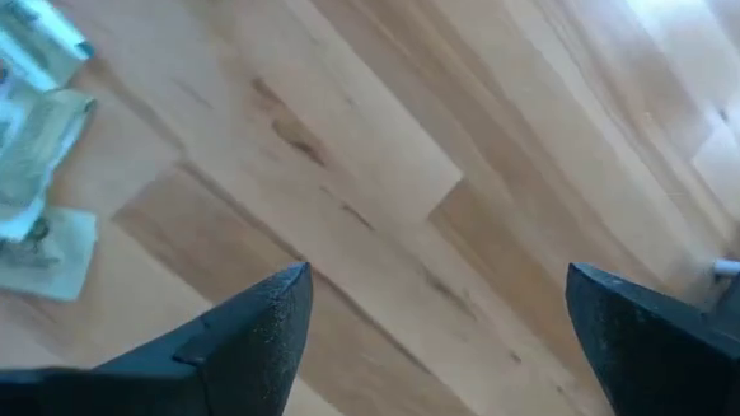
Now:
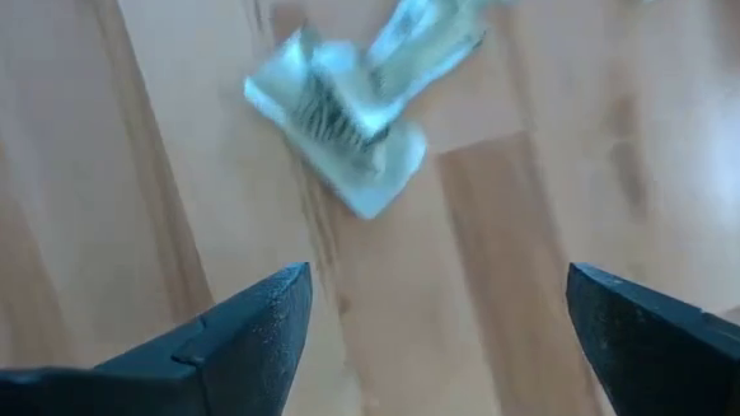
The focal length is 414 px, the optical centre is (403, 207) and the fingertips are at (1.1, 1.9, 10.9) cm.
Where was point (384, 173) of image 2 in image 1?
[66, 258]
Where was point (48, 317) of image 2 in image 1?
out of view
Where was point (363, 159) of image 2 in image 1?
[39, 258]
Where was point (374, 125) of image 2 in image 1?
[21, 230]
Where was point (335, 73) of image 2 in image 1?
out of view
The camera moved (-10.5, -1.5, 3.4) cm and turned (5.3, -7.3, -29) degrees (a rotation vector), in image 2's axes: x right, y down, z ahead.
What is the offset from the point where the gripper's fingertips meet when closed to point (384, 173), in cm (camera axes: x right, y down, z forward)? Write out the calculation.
In image 1: (66, 258)
Lens distortion: small
Without the rotation = (66, 258) rotated by (-5.3, 7.3, 29) degrees = (152, 146)
Parallax in x = 152 - 384 = -232 px
Pixels from centre = 152 - 403 = -251 px
Depth = (focal length * move right - pixels from centre * move ahead) / parallax = (414 * (-10.5) - (-251) * 3.4) / (-232) = (-4347 - (-853.4)) / (-232) = -3493.6 / (-232) = 15.1 cm
Right of the camera = (x - centre x) * depth / focal length = (384 - 403) * 15.1 / 414 = -0.7 cm
Down from the camera = (y - centre y) * depth / focal length = (173 - 207) * 15.1 / 414 = -1.2 cm
From the fingertips = (right, down, depth) - fingertips = (-0.7, -1.2, 15.1) - (1.1, 1.9, 10.9) = (-1.8, -3.1, 4.2) cm
Would the fingertips close on that exact spot? no
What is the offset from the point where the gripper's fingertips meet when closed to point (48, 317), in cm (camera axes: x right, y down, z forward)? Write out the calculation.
In image 1: out of view, so can't triangulate
Depth by eye ≈ 13.2 cm
Right of the camera ≈ -11.5 cm
Down from the camera ≈ 3.5 cm
From the fingertips = (right, down, depth) - fingertips = (-11.5, 3.5, 13.2) - (1.1, 1.9, 10.9) = (-12.6, 1.6, 2.3) cm
Would the fingertips close on that exact spot? no
